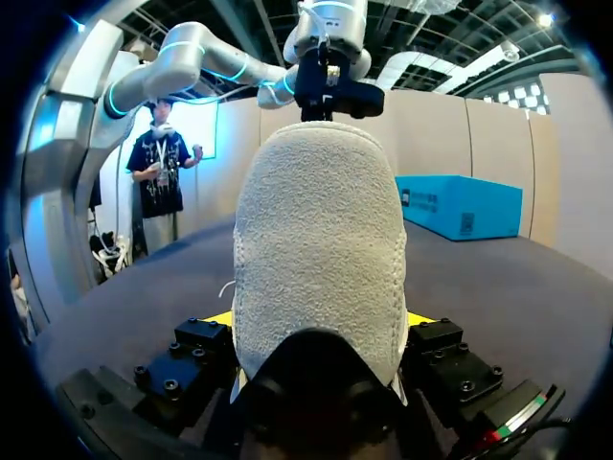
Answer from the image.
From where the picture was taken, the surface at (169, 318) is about 140 mm away.
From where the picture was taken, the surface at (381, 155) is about 79 mm away.
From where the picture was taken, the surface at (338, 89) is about 184 mm away.
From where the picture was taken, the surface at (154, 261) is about 275 mm away.
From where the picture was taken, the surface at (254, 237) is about 71 mm away.
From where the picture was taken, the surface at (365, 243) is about 68 mm away.
